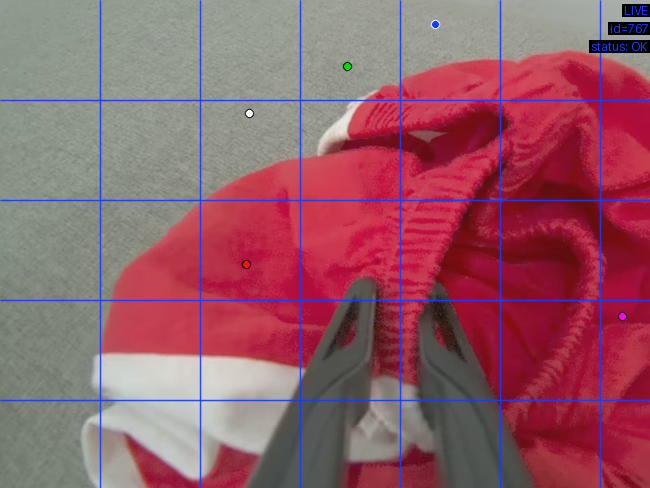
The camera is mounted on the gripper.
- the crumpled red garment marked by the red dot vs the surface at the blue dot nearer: the crumpled red garment marked by the red dot
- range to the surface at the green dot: 24 centimetres
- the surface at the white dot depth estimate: 23 centimetres
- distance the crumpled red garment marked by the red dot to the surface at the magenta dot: 10 centimetres
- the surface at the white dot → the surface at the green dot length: 6 centimetres
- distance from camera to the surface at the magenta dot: 11 centimetres
